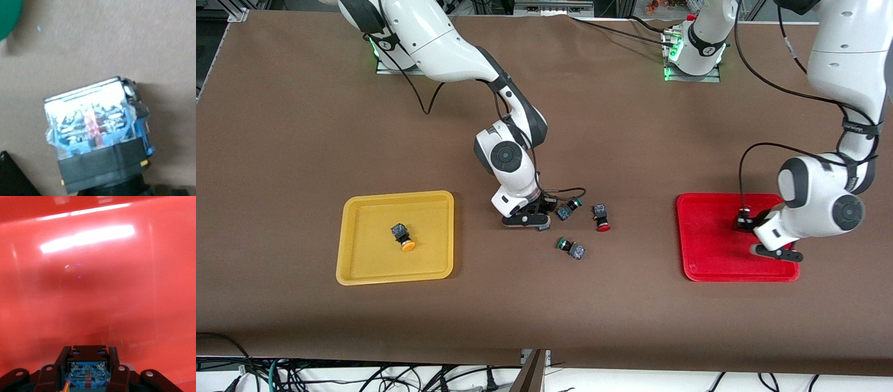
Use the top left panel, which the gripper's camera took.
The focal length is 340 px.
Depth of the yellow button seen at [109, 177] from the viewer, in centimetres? About 13.1 centimetres
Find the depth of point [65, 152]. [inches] About 5.3 inches
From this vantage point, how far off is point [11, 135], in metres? About 0.184 metres
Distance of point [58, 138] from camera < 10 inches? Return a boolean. True
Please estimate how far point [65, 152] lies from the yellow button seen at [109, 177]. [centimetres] About 2.0 centimetres
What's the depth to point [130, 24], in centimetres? About 15.8 centimetres
